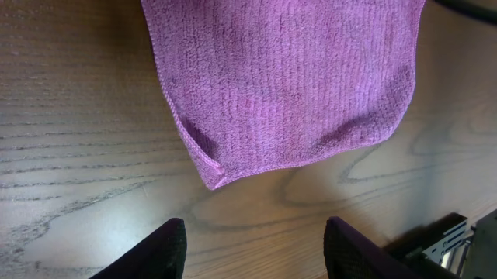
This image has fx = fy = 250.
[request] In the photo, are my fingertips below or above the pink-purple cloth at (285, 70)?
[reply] below
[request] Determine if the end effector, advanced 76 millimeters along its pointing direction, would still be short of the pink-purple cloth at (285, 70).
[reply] yes
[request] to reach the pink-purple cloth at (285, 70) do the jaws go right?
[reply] yes
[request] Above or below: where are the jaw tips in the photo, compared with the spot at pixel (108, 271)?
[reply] above
